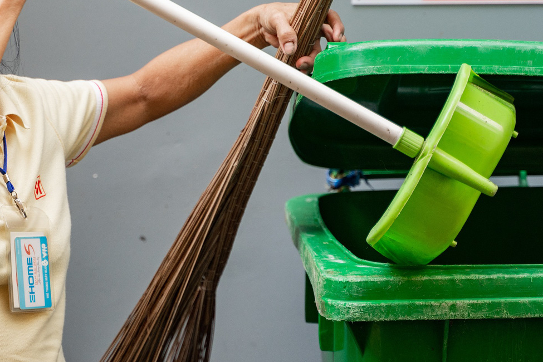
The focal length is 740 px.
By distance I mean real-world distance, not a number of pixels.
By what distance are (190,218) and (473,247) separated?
31.4 inches

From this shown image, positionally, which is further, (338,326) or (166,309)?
(166,309)

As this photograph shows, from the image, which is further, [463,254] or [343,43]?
[463,254]

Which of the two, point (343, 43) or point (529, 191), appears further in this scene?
point (529, 191)

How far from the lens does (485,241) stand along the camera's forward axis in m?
2.11

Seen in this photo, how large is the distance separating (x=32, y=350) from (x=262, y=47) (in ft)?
3.01

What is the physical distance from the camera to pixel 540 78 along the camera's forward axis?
67.4 inches

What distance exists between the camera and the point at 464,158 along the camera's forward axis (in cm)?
122

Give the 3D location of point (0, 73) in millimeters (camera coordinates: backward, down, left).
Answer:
(-1843, -279, 705)

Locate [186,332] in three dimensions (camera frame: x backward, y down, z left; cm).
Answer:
(-185, 38, 21)

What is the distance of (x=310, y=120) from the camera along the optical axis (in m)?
1.87

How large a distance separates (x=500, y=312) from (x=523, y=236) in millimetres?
879

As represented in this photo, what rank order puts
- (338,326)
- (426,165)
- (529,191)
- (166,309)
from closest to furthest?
(426,165) < (338,326) < (166,309) < (529,191)

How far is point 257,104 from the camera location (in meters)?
1.66

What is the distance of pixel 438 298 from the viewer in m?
1.30

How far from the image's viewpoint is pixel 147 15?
2.29m

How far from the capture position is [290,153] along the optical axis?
7.87ft

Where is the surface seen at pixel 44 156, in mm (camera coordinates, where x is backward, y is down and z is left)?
(-1459, -49, 460)

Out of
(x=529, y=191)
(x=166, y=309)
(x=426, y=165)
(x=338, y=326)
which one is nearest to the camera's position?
(x=426, y=165)

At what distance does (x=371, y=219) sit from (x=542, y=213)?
47cm

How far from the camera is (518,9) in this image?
94.1 inches

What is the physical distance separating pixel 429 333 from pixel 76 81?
93cm

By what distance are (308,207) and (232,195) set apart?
0.72ft
